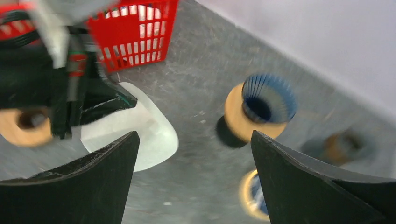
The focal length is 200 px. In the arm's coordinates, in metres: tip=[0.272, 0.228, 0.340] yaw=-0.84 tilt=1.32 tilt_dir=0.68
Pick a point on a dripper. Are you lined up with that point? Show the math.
Dripper: at (263, 105)
Spot straight below the gripper: (167, 181)
Gap right in the image ≈ 0.165 m
Gap up in the image ≈ 0.124 m
Image right, in the arm's axes = (cos(yaw), sin(yaw)) = (cos(-0.84), sin(-0.84)) = (0.667, -0.745)
Image up, in the arm's axes = (-sin(yaw), cos(yaw)) = (0.745, 0.667)
Move = gap right × image right + gap up × image up = 0.165 × (0.667, -0.745) + 0.124 × (0.745, 0.667) = (0.202, -0.040) m
Target = tip + move = (0.272, 0.228) + (0.202, -0.040) = (0.474, 0.188) m
Distance to move = √(0.202² + (-0.040)²) = 0.206 m
Lined up (within 0.02 m)? 0.206 ≥ 0.02, so no
